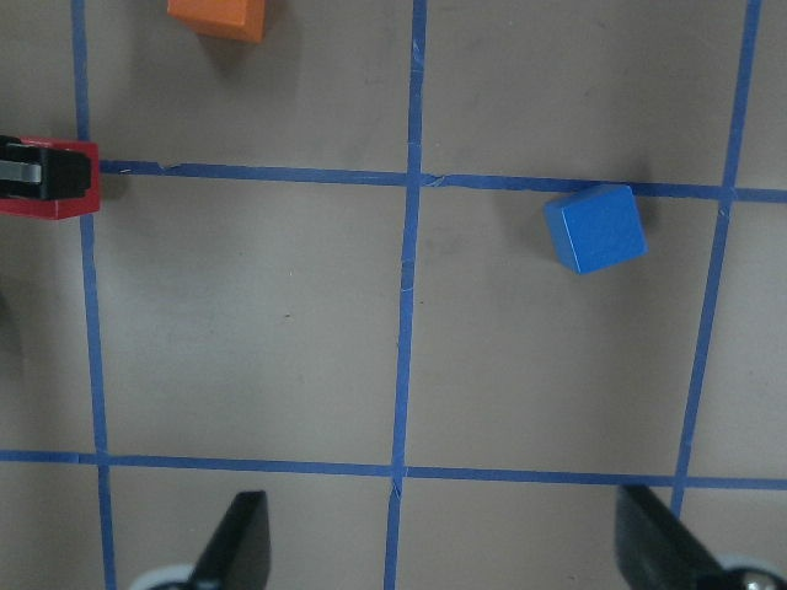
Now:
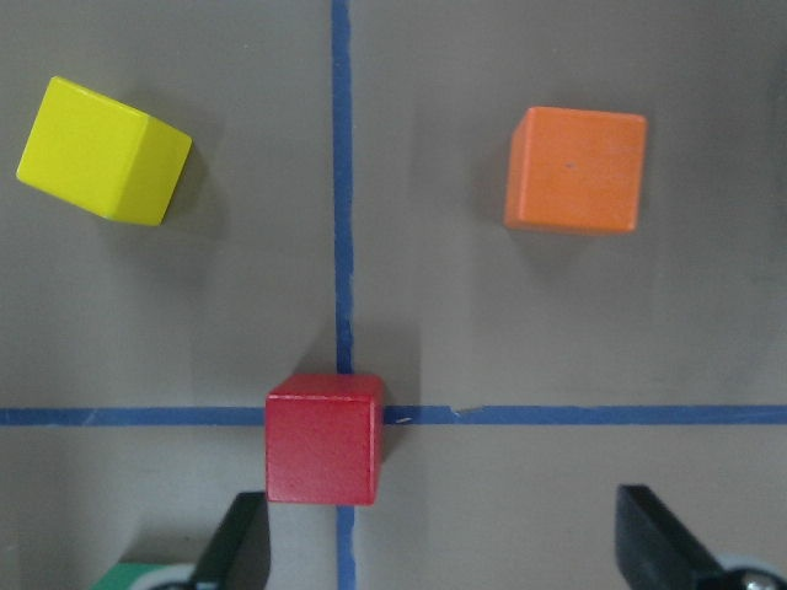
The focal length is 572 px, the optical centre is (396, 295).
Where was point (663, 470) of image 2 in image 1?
[303, 213]
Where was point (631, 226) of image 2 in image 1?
[240, 22]
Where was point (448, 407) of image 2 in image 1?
[156, 163]
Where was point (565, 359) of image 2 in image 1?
[236, 132]
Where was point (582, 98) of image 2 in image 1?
out of view
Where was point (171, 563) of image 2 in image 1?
out of view
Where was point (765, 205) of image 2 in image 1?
[375, 27]
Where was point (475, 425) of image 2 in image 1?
[175, 177]
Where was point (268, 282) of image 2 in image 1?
[25, 64]
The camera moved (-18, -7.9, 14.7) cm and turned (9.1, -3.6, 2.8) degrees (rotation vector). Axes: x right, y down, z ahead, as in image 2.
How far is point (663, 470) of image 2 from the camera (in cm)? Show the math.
In image 1: (303, 213)
Lens distortion: small
With the camera's turn undone = (303, 213) rotated by (-9.1, 3.6, -2.8) degrees = (339, 308)
Disparity in x = 339 - 663 = -324 px
Pixels from centre = 339 - 396 = -57 px
Depth = (focal length * move right - pixels from centre * move ahead) / disparity = (572 * (-18) - (-57) * 14.7) / (-324) = (-10296 - (-837.9)) / (-324) = -9458.1 / (-324) = 29.2 cm
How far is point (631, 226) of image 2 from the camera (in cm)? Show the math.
In image 1: (240, 22)
Lens distortion: small
With the camera's turn undone = (240, 22) rotated by (-9.1, 3.6, -2.8) degrees = (276, 136)
Disparity in x = 276 - 631 = -355 px
Pixels from centre = 276 - 396 = -120 px
Depth = (focal length * move right - pixels from centre * move ahead) / disparity = (572 * (-18) - (-120) * 14.7) / (-355) = (-10296 - (-1764)) / (-355) = -8532 / (-355) = 24.0 cm
